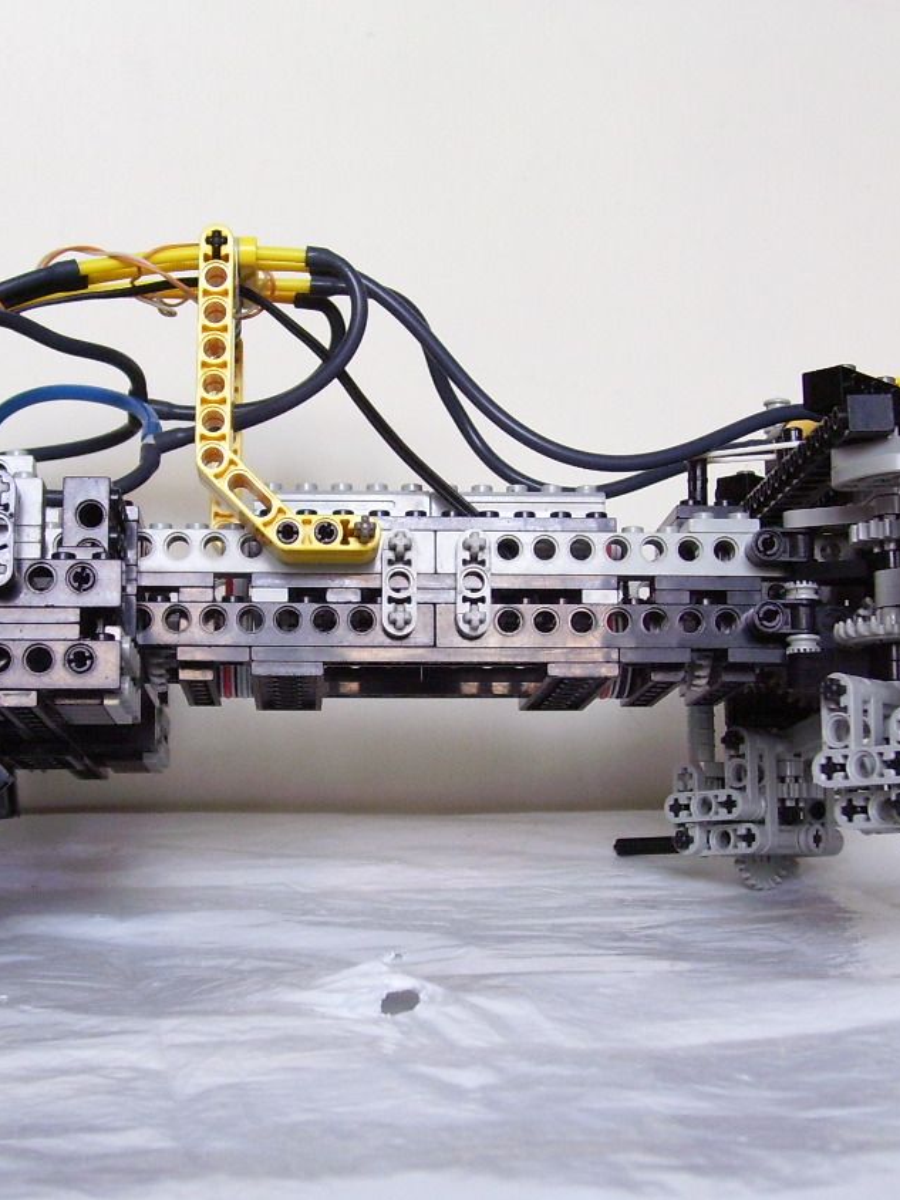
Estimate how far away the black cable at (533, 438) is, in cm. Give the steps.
Endpoints: (363, 286), (805, 416)
Physical size: about 10.8 cm
Size in the image = sqrt((805 - 363)^2 + (416 - 286)^2) = 461 px
Focal length: about 2070 px
Depth = focal length * physical size / size in the image = 2070 * 10.8 / 461 = 48.5 cm
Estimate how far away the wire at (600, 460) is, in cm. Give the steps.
Endpoints: (360, 281), (804, 413)
Physical size: about 10.8 cm
Size in the image = sqrt((804 - 360)^2 + (413 - 281)^2) = 463 px
Depth = focal length * physical size / size in the image = 2070 * 10.8 / 463 = 48.3 cm
